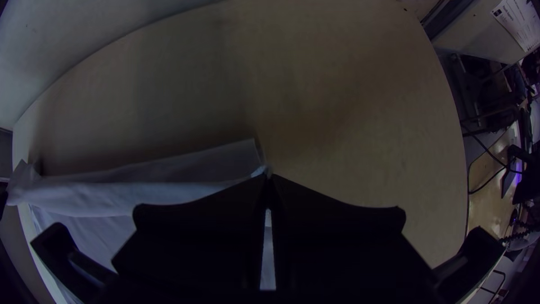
Would you say the spot at pixel (175, 58) sits under 0.1 m away from the camera?

no

Find the real distance, not the image one, between the spot at pixel (175, 182) and the spot at pixel (271, 150). Roughly is fine.

Around 0.09 m.

The spot at pixel (271, 150) and the spot at pixel (423, 36): how much farther off is the second one? Roughly is fine.

by 0.03 m

camera to the spot at pixel (414, 107) distance pls
Roughly is fine.

It's roughly 0.18 m from the lens.

Where along the depth axis is the spot at pixel (343, 150), counting from the camera? Roughly is fine.

About 0.18 m from the camera.

Say the depth of the spot at pixel (175, 182). Roughly is fine.

That's 0.15 m.

Tell me the distance between the spot at pixel (343, 150) and the spot at pixel (414, 107). Roughly is fine.

0.11 m or so.

How far apart, point to point, are the spot at pixel (175, 58) and the spot at pixel (423, 36)? Roughly is fine.

The distance is about 0.36 m.

